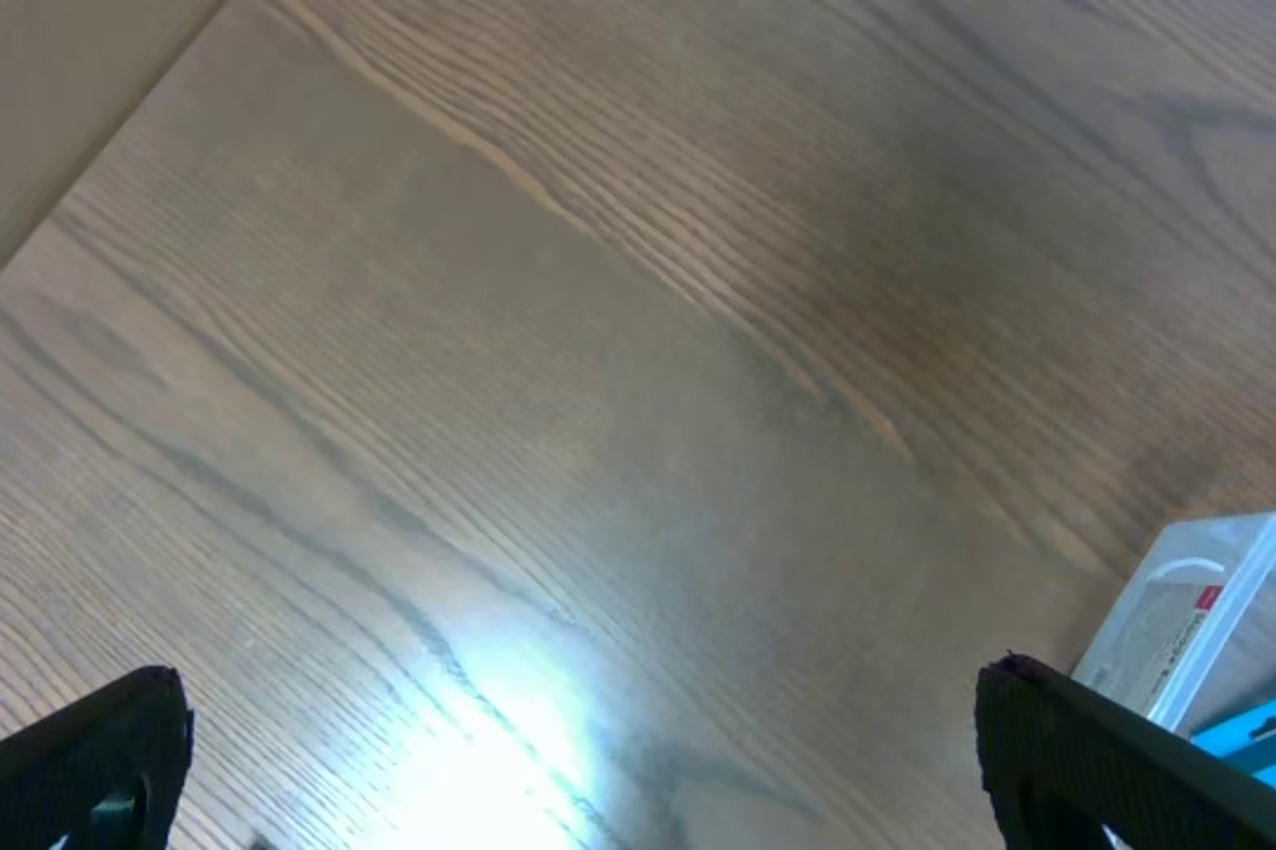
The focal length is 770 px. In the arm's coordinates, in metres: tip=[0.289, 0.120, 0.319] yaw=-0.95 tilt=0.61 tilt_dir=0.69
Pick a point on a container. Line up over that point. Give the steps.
Container: at (1227, 626)
Going straight down, the gripper lands at: (635, 580)
Error right in the image ~ 0.242 m
Error up in the image ~ -0.013 m
Image right, in the arm's axes = (cos(yaw), sin(yaw)) = (cos(-0.95), sin(-0.95)) = (0.582, -0.813)
Image up, in the arm's axes = (-sin(yaw), cos(yaw)) = (0.813, 0.582)
Move = error right * image right + error up * image up = 0.242 * (0.582, -0.813) + (-0.013) * (0.813, 0.582) = (0.130, -0.204) m
Goal = tip + move = (0.289, 0.120) + (0.130, -0.204) = (0.419, -0.084) m
Length of the move = sqrt(0.130**2 + (-0.204)**2) = 0.242 m
Lined up before the move (within 0.02 m)? 0.242 >= 0.02, so no
